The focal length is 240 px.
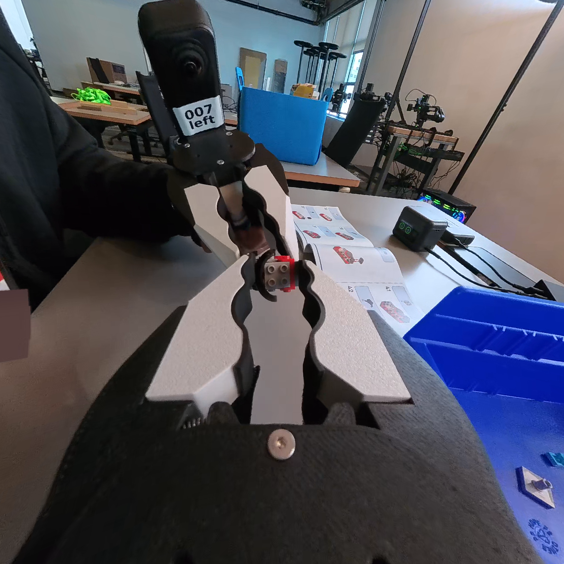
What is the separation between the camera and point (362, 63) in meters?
4.570

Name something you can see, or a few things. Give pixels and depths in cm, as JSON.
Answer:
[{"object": "open instruction booklet", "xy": [351, 259], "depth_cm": 33.3}]

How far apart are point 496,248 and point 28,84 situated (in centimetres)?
76.8

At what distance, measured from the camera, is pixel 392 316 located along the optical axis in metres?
0.284

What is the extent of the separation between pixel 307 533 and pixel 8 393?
231 millimetres

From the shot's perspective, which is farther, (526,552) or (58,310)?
(58,310)

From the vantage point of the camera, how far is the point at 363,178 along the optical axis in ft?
13.581

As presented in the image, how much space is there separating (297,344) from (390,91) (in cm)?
503.4

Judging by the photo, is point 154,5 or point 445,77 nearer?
point 154,5

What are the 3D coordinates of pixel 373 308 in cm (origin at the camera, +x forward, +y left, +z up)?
(29.0, -11.2, -3.2)

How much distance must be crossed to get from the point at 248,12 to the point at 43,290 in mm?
7312

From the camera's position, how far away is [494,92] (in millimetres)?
2395

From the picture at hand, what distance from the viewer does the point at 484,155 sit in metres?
2.503

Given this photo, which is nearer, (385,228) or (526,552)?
(526,552)

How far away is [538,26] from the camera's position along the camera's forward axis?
6.777ft

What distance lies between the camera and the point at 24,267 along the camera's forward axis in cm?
23.1

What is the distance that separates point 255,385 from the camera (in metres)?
0.193

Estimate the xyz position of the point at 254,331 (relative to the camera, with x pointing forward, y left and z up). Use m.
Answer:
(0.236, 0.027, -0.050)
